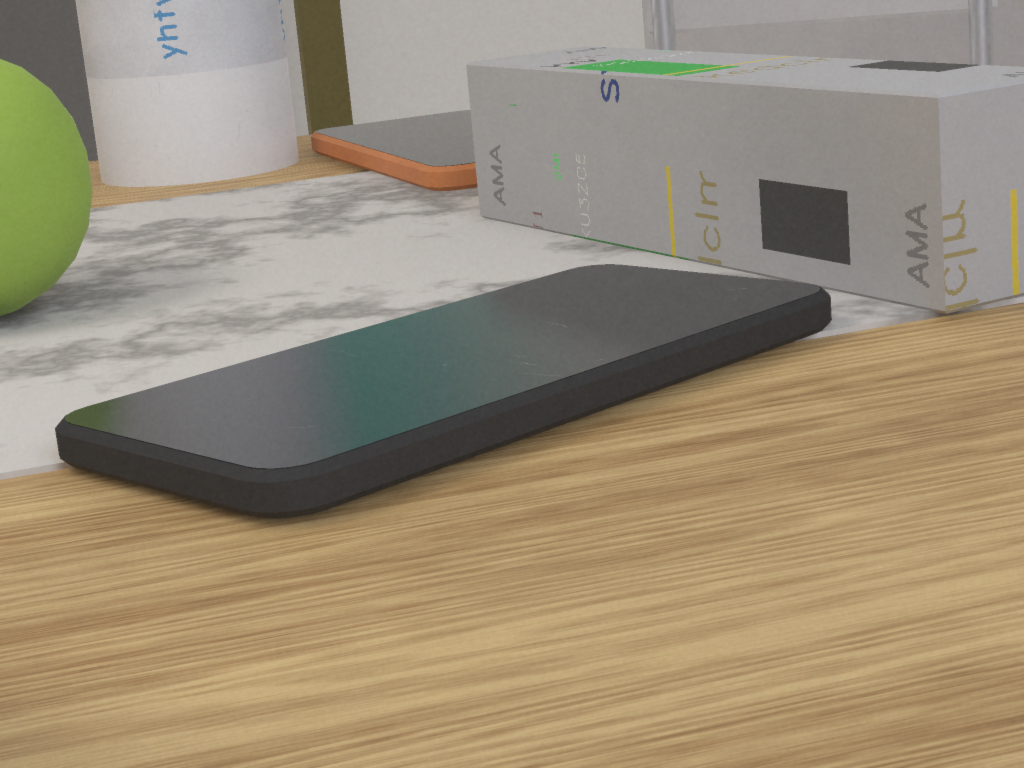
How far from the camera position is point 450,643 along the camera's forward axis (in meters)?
0.254

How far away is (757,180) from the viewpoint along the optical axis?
449 mm

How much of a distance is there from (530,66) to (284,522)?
0.250m

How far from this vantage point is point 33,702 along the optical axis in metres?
0.247

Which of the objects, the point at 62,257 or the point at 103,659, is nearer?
the point at 103,659

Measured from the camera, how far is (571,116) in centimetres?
51.6

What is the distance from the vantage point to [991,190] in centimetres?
40.2

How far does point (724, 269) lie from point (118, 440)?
0.602 feet

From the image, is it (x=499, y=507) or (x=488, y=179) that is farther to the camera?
(x=488, y=179)

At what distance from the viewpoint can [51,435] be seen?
37.2cm

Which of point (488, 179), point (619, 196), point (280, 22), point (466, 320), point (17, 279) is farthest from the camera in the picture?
point (280, 22)

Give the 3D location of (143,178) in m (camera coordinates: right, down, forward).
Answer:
(-0.136, -0.076, 0.715)

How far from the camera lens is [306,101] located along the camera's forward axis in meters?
3.520

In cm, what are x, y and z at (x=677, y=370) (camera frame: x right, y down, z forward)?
(3.1, -0.3, 36.5)

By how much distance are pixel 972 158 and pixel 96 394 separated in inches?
7.37

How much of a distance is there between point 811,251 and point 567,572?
181 mm

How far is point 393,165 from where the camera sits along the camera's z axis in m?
0.662
